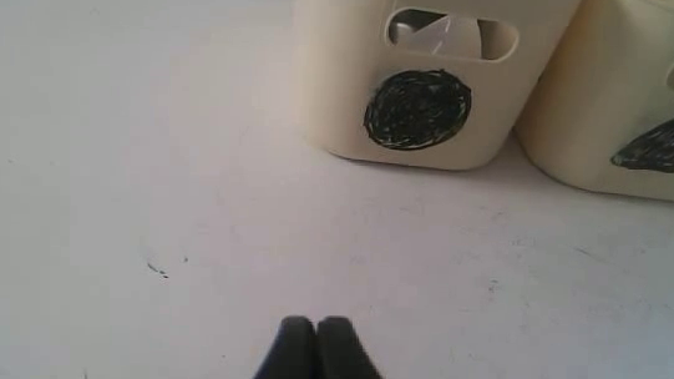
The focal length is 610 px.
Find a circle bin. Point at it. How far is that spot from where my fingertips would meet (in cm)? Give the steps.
Where the fingertips would meet: pixel (315, 361), depth ~ 12.0 cm
Circle bin: pixel (340, 65), depth ~ 37.1 cm
Forward = object depth - fingertip depth = 37.1 - 12.0 = 25.1 cm
Right of the fingertips ~ 1.9 cm
Down from the fingertips ~ -11.2 cm
Total distance = sqrt(forward**2 + right**2 + down**2) = sqrt(25.1**2 + 1.9**2 + (-11.2)**2) = 27.6 cm
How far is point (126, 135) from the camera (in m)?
0.402
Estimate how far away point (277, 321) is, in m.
0.299
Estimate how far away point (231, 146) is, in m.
0.414
